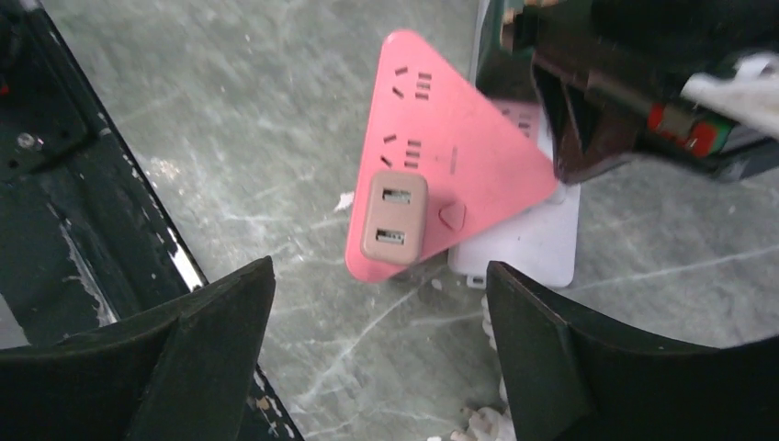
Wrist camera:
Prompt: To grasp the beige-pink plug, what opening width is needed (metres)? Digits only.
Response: 0.028

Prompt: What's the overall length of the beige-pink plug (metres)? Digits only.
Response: 0.042

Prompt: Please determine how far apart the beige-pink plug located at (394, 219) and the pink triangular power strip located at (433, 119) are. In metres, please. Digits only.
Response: 0.082

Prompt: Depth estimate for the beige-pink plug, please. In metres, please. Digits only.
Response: 0.181

